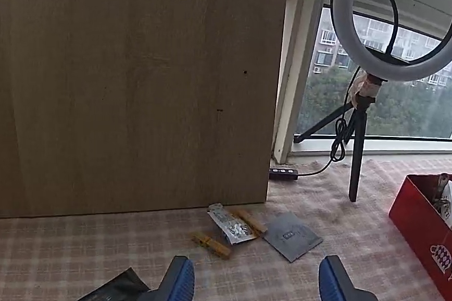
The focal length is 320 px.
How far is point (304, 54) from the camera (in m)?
0.499
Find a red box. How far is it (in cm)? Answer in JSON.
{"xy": [444, 269], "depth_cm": 39.6}
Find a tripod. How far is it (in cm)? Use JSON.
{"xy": [358, 140], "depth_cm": 53.7}
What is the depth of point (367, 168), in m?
0.664
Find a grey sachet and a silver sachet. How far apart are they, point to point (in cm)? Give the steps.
Grey sachet: at (292, 236), depth ≈ 45.8 cm
Silver sachet: at (231, 227), depth ≈ 43.6 cm
Offset in the image plane ≈ 8.8 cm
Depth offset = 45.8 − 43.6 = 2.2 cm
Straight-line distance = √(offset in the image plane² + depth offset²) = √(8.8² + 2.2²) = 9.1 cm
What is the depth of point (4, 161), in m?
0.352
